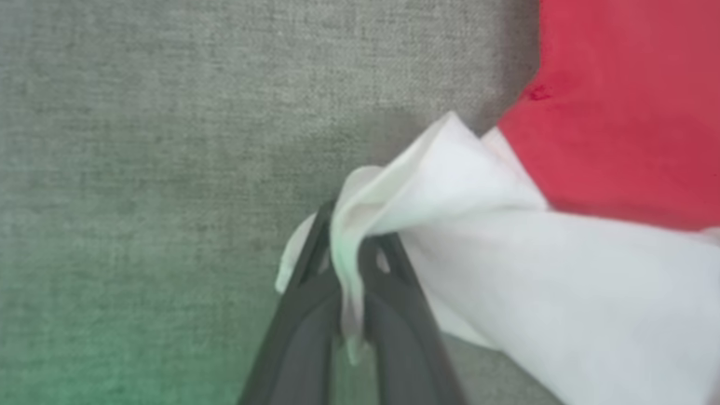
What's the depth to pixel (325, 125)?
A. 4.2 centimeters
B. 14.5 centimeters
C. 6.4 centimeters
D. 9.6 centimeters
D

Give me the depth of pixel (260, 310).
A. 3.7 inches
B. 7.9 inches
A

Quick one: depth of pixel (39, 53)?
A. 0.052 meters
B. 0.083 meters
B

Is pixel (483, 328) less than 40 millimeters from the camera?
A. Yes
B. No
B

